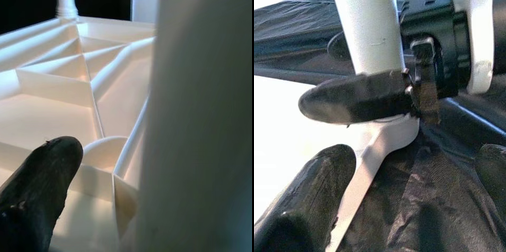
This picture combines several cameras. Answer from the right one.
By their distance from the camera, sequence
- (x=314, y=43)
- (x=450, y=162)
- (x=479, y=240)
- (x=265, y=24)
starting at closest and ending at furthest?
(x=479, y=240)
(x=450, y=162)
(x=314, y=43)
(x=265, y=24)

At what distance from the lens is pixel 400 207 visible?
0.156 metres

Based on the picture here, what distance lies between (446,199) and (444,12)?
0.395 ft

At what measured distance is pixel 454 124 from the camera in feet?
0.641

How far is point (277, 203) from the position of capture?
0.063 metres

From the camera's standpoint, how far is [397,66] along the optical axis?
13.7 cm

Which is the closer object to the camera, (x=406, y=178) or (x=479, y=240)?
(x=479, y=240)

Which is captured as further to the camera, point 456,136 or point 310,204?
point 456,136

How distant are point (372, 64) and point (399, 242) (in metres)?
0.117

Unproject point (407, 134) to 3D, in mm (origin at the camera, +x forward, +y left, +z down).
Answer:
(186, -24, 8)

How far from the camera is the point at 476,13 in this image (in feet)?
0.315

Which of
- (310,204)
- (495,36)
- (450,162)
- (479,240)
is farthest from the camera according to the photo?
(450,162)

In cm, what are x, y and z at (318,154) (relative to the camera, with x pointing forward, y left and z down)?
(8.7, 2.4, 1.1)

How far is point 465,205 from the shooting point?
144 millimetres

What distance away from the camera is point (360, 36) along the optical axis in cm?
12.7

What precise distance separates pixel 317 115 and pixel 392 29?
65mm

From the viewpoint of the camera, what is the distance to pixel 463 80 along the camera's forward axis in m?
0.115

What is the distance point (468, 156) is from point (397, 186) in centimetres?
6.3

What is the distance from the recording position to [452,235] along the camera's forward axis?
0.134m

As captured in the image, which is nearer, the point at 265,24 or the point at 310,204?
the point at 310,204

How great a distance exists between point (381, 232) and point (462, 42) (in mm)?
129

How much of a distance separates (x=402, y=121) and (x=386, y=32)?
0.074 m

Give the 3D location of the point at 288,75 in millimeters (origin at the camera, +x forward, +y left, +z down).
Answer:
(296, 122, -67)
